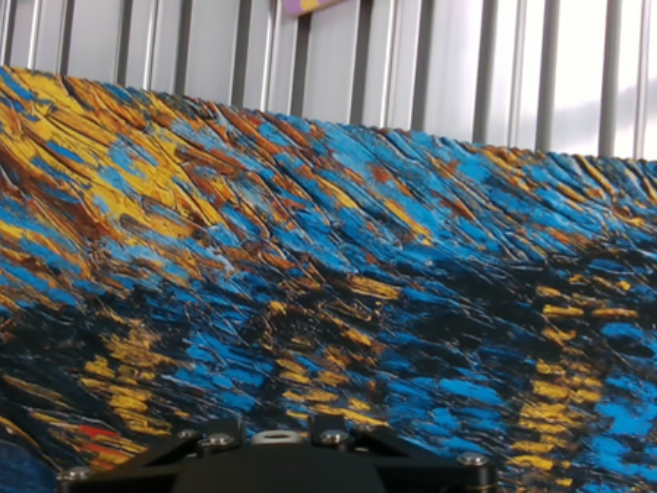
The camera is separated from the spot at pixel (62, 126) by 44 centimeters.
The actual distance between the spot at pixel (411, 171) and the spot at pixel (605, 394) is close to 19 centimeters.
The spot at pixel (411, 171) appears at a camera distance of 44 centimeters.
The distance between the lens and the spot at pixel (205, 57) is 45 centimeters.
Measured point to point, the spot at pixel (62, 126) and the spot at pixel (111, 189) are 6 centimeters apart.
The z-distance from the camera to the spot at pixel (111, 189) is 44 centimeters.
